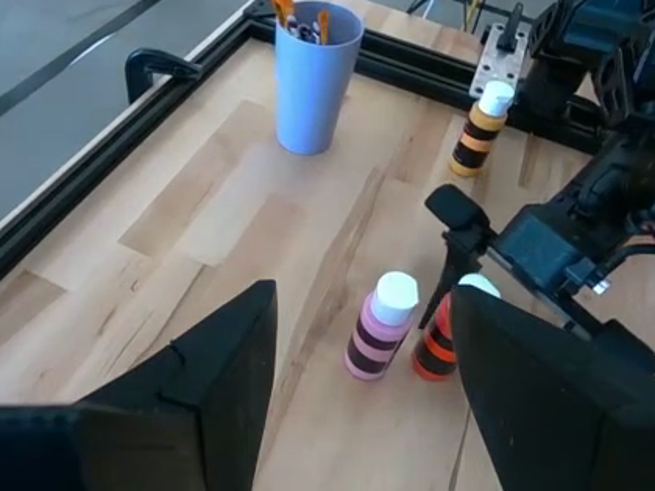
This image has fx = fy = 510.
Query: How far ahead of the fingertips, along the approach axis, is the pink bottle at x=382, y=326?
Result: Roughly 174 mm.
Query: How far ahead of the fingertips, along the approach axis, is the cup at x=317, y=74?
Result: Roughly 349 mm.
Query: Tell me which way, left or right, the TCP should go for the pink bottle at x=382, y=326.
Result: Right.
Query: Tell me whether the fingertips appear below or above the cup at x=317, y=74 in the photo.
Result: Below.
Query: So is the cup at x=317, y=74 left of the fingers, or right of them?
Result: Left.
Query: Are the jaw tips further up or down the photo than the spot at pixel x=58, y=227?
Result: Down.
